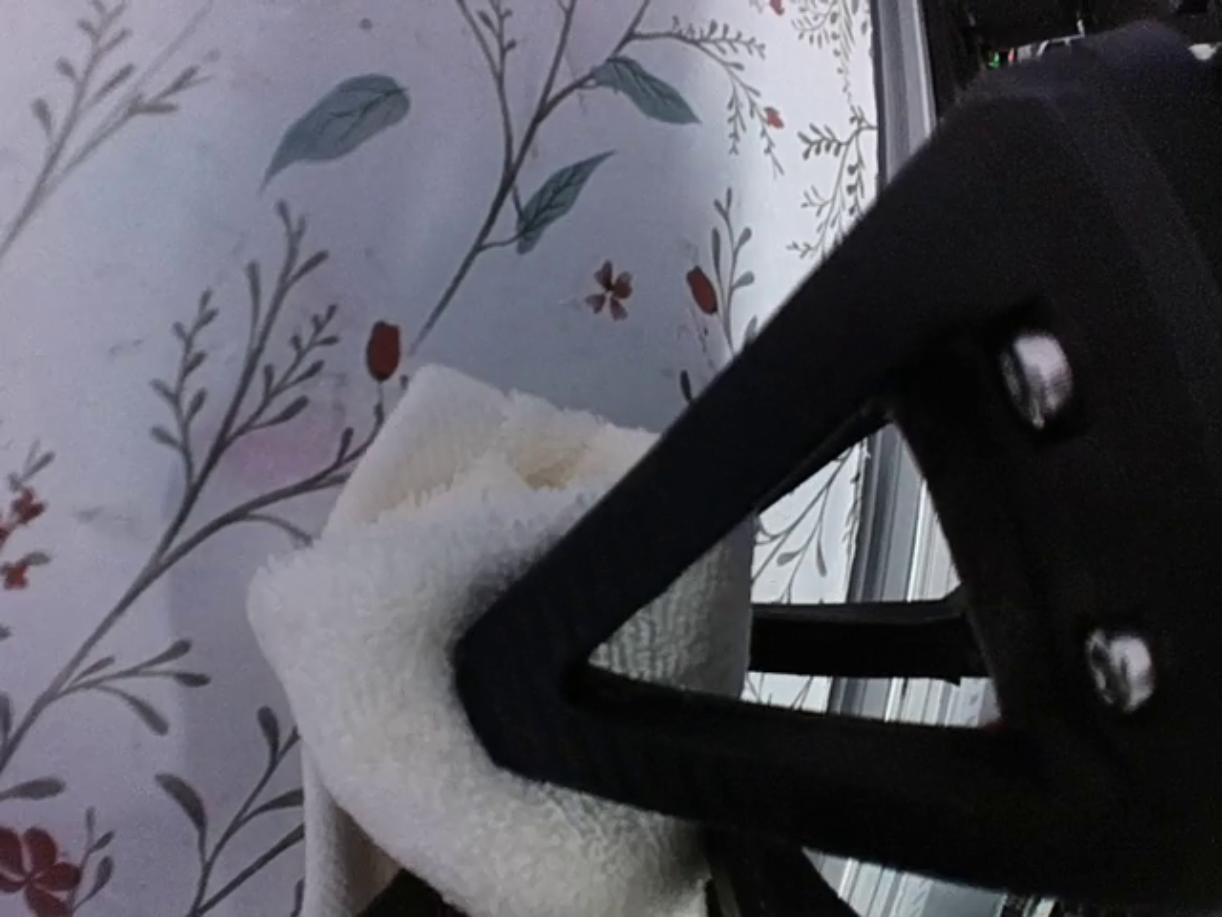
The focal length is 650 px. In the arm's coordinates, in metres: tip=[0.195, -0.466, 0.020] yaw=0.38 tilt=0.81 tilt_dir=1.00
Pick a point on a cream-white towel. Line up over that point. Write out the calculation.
Cream-white towel: pixel (478, 476)
Going straight down, the gripper lands at: (543, 742)
Gap right in the image ≈ -0.014 m
Gap up in the image ≈ 0.048 m
Image right, in the arm's axes = (cos(yaw), sin(yaw)) = (cos(0.38), sin(0.38)) = (0.929, 0.371)
Image up, in the arm's axes = (-sin(yaw), cos(yaw)) = (-0.371, 0.929)
Move = gap right × image right + gap up × image up = -0.014 × (0.929, 0.371) + 0.048 × (-0.371, 0.929) = (-0.031, 0.039) m
Goal = tip + move = (0.195, -0.466) + (-0.031, 0.039) = (0.164, -0.427) m
Length of the move = √((-0.031)² + 0.039²) = 0.050 m
Lined up to begin with (within 0.02 m)? 0.050 ≥ 0.02, so no
